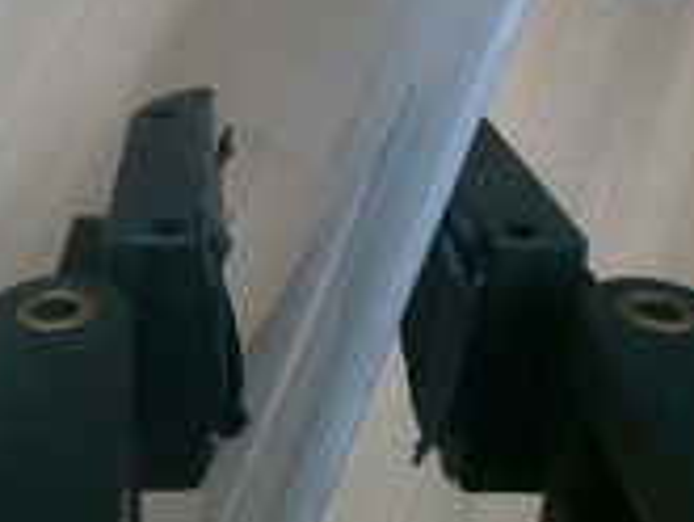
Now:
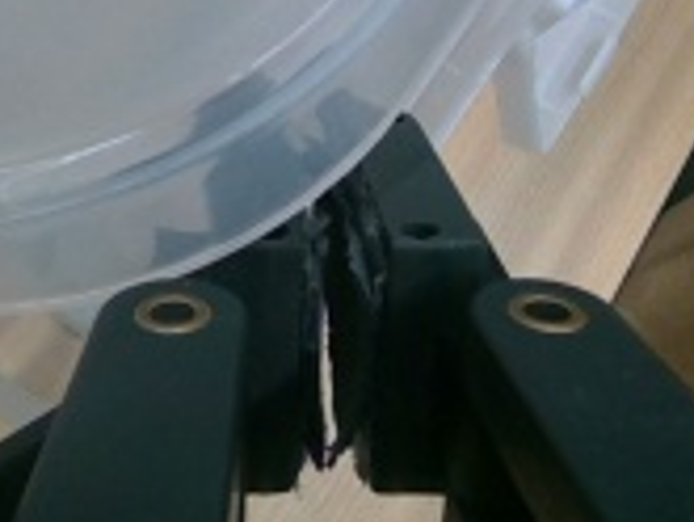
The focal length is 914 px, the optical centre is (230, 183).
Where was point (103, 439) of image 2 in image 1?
on the gripper
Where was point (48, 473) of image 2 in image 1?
on the gripper
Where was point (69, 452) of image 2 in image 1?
on the gripper
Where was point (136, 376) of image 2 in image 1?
on the gripper
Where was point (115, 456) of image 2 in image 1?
on the gripper
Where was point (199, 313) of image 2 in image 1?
on the gripper
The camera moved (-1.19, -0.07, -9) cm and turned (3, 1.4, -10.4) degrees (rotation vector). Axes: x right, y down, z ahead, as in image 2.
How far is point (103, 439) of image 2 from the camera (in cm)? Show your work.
In image 1: it moves with the camera, so can't triangulate
Depth ≈ 6.3 cm
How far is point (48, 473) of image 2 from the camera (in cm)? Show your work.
In image 1: it moves with the camera, so can't triangulate
Depth ≈ 6.0 cm
